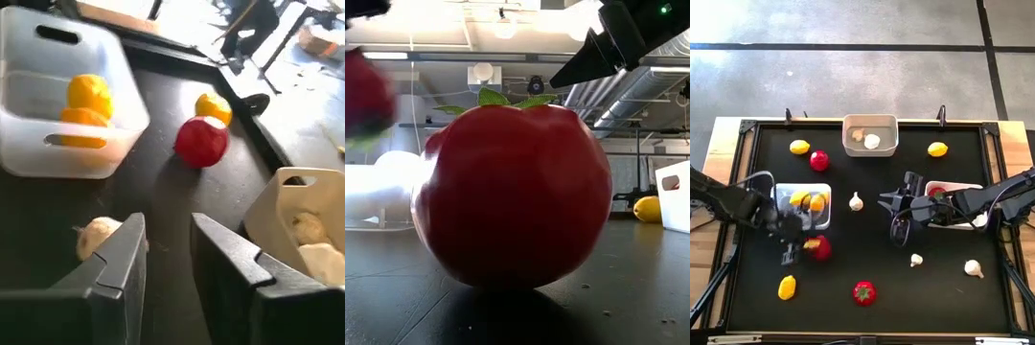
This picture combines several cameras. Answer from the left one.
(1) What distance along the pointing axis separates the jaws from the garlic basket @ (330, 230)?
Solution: 26.5 cm
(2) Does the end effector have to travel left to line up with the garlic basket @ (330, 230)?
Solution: Nope
